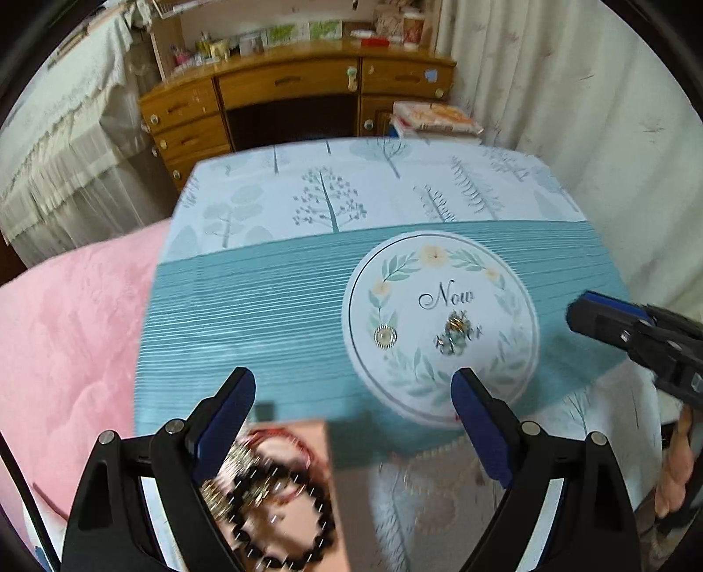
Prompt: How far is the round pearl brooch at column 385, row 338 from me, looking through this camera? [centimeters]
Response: 23.3 centimeters

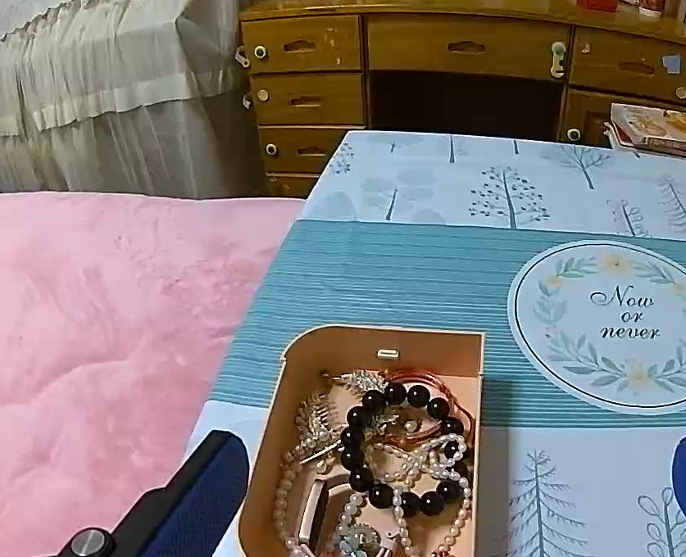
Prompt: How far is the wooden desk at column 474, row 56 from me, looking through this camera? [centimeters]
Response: 110.2 centimeters

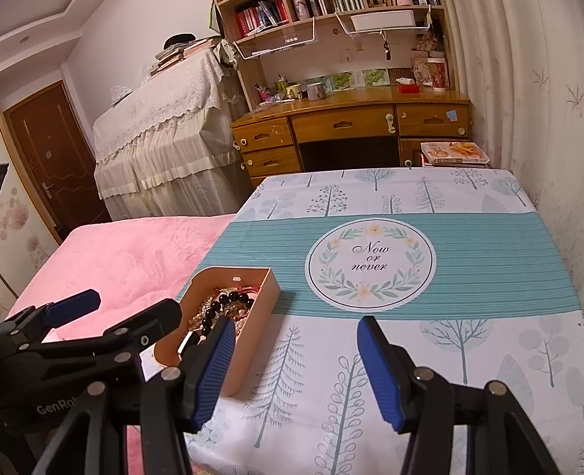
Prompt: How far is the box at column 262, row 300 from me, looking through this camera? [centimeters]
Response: 34.8 centimeters

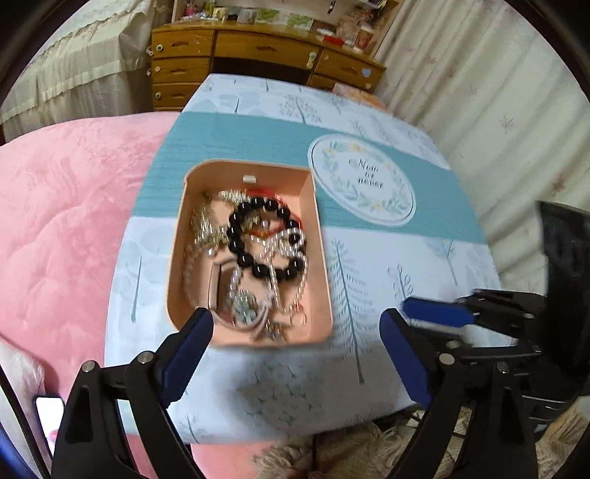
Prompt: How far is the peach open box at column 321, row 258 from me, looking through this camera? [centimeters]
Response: 19.8 centimeters

